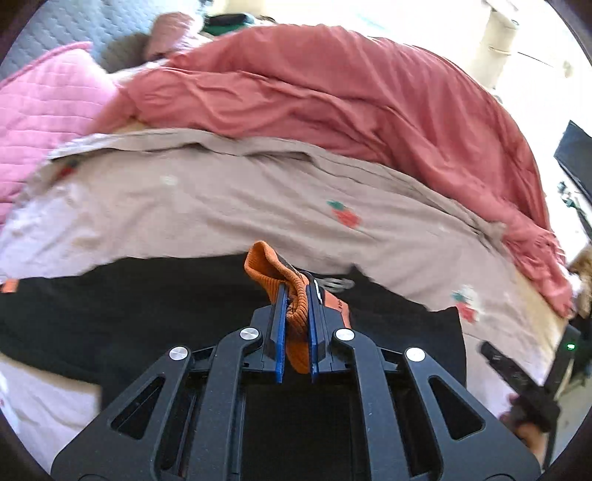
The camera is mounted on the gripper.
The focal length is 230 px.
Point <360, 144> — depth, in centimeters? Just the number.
53.2
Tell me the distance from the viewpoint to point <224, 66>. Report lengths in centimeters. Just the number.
44.3
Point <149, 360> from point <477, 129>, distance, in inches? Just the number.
36.2
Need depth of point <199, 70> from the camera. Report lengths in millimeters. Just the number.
466
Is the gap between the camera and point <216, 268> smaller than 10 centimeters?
no
